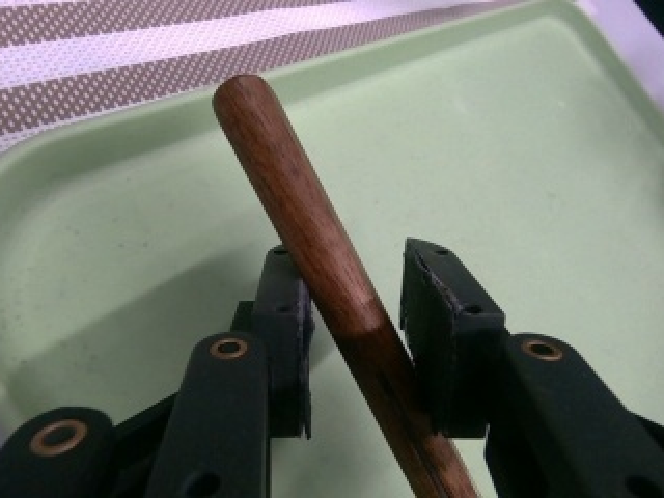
By what amount is the spot at pixel <223, 264> deeper than the brown wooden handle at <314, 208>? (in m)
=> Approx. 0.037 meters.
The tray at <137, 258> — depth? (in m)
=> Approx. 0.103 meters.
Say the depth of the spot at pixel <407, 181>. (in m)
=> Approx. 0.162 meters.
Judging from the image, how far is the spot at pixel <212, 115> from the brown wooden handle at <314, 208>? (in m)
=> Approx. 0.062 meters.
Please estimate how far the spot at pixel <405, 461> lies from the tray at <137, 258>. (in m)
=> Approx. 0.072 meters.
I want the depth gap: how far behind the spot at pixel <457, 245> is the spot at pixel <559, 200>? (in m)
=> Approx. 0.051 meters.
The spot at pixel <212, 115>: less than 0.08 meters from camera?
=> No.
